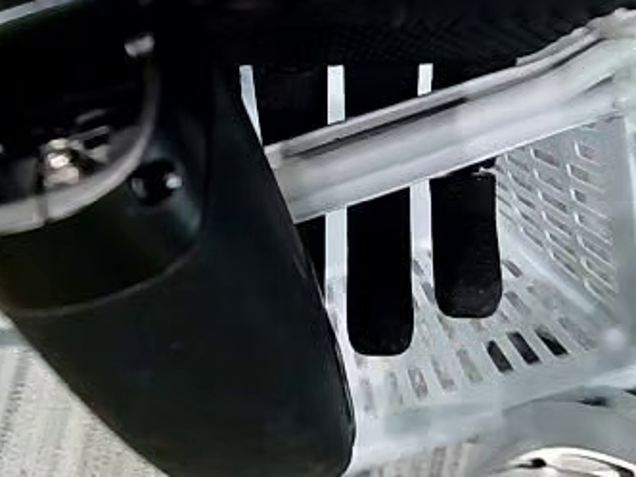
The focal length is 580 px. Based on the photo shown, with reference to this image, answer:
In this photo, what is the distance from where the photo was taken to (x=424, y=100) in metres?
0.10

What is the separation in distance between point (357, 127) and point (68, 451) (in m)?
0.71

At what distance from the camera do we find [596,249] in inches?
10.61

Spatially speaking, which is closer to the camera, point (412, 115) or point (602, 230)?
point (412, 115)

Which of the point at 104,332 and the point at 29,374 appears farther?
the point at 29,374

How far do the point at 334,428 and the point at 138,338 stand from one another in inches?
1.51

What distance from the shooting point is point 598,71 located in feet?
0.38

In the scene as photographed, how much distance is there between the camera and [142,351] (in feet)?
0.20

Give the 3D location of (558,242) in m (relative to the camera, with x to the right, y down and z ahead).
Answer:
(0.120, 0.002, 0.285)

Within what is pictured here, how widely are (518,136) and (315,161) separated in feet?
0.13

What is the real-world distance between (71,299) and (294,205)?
2.21 inches

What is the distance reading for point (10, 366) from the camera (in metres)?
0.72

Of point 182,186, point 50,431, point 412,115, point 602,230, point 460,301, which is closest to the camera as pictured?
point 182,186

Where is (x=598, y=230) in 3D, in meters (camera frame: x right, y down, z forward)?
(0.131, -0.004, 0.265)

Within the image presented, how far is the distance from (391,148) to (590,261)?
0.21m

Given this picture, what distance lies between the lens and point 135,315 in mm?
58

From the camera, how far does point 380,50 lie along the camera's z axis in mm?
67

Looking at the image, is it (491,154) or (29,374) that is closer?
(491,154)

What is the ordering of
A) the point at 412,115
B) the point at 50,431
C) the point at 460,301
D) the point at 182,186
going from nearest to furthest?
the point at 182,186 < the point at 412,115 < the point at 460,301 < the point at 50,431

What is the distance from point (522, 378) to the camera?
0.27 m

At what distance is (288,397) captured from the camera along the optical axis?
75 millimetres

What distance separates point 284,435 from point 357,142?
5.1 centimetres

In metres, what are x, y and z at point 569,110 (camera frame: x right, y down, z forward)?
(0.051, -0.026, 0.116)
